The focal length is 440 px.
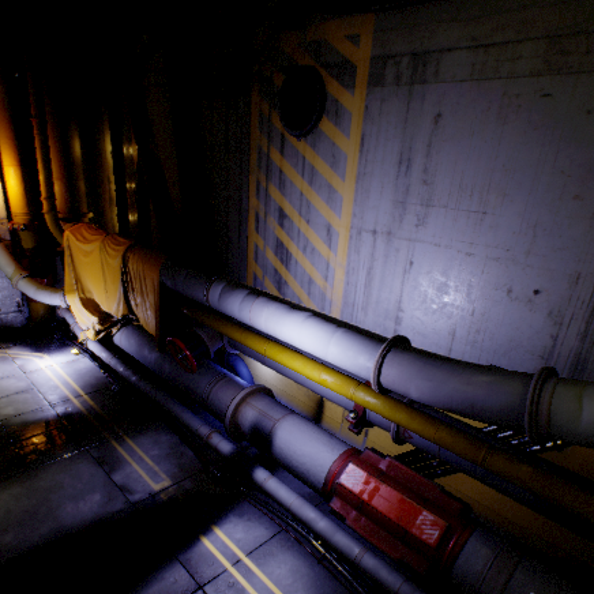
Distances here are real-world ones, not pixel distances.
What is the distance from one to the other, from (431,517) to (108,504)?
3836mm

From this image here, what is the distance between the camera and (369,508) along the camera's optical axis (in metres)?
4.67

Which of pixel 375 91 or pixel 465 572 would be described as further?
pixel 375 91

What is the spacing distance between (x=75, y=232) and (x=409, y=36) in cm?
744

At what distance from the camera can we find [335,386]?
196 inches

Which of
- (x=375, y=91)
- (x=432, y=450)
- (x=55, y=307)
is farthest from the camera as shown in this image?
(x=55, y=307)

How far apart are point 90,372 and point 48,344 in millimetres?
1866

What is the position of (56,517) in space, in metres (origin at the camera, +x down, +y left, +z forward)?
(2.64, 2.88, 4.86)

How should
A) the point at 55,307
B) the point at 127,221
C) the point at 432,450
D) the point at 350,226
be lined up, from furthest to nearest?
the point at 55,307 → the point at 127,221 → the point at 350,226 → the point at 432,450

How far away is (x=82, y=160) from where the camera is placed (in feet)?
35.6

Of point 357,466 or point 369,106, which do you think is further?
point 369,106

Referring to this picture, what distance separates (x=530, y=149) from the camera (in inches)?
169

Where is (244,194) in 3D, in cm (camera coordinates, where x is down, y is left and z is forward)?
(-162, 86, 724)

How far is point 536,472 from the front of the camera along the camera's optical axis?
11.8 ft

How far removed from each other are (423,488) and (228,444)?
8.87 ft

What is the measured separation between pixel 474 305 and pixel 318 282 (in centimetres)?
228

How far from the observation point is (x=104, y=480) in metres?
5.51

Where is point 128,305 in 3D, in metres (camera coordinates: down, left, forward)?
(0.20, 3.28, 8.40)

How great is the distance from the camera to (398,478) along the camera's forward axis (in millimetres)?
4828

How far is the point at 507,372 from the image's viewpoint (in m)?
3.69

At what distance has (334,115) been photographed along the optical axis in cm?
577

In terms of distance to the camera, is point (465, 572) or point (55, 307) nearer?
point (465, 572)

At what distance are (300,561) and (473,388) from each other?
2.73 m
